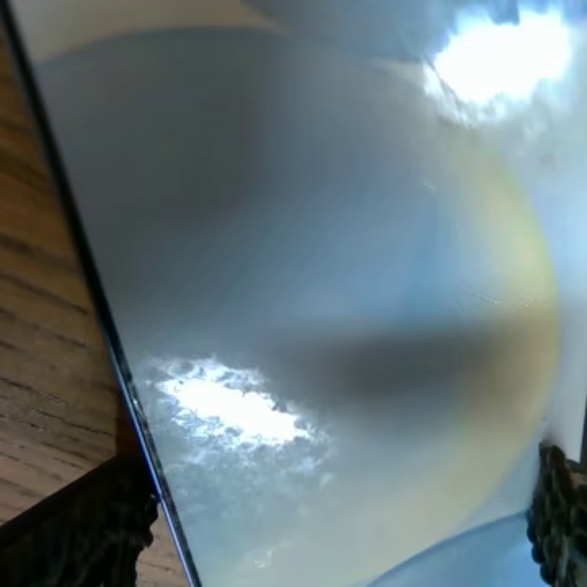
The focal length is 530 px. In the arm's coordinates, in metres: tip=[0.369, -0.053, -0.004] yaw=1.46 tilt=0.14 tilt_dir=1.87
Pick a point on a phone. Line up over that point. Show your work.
Phone: at (338, 162)
Spot straight below the gripper: (340, 482)
Gap right in the picture ≈ -0.001 m
Gap up in the picture ≈ 0.057 m
Picture right, in the arm's axes = (cos(yaw), sin(yaw)) = (cos(1.46), sin(1.46)) = (0.111, 0.994)
Picture up, in the arm's axes = (-sin(yaw), cos(yaw)) = (-0.994, 0.111)
Move = gap right × picture right + gap up × picture up = -0.001 × (0.111, 0.994) + 0.057 × (-0.994, 0.111) = (-0.057, 0.005) m
Target = tip + move = (0.369, -0.053) + (-0.057, 0.005) = (0.312, -0.048) m
Length of the move = √((-0.057)² + 0.005²) = 0.057 m
Lined up already (within 0.02 m)? 0.057 ≥ 0.02, so no
